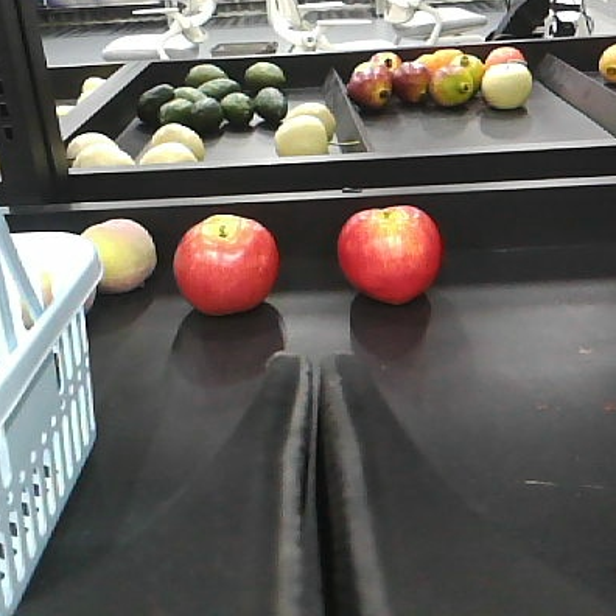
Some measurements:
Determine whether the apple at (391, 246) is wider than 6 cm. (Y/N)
Y
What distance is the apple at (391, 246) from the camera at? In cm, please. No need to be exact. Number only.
69
